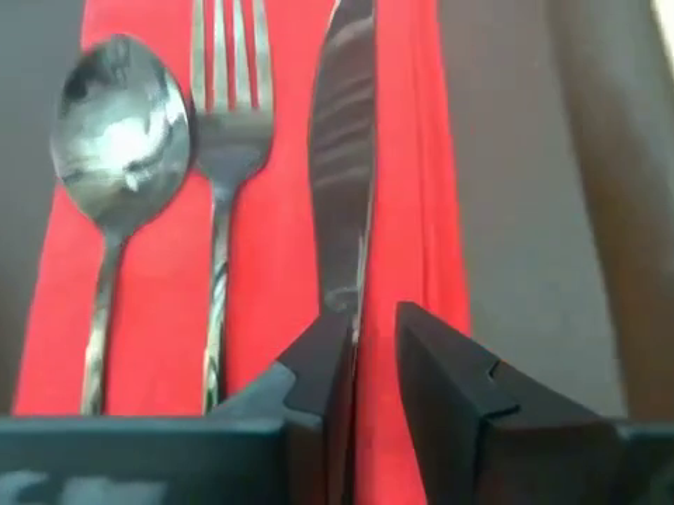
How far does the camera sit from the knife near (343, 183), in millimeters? approximately 126 mm
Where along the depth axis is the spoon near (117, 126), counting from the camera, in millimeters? approximately 128 mm
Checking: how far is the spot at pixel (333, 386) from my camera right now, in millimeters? approximately 68 mm
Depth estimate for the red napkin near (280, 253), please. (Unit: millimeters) approximately 126 mm
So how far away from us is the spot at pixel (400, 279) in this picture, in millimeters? approximately 119 mm
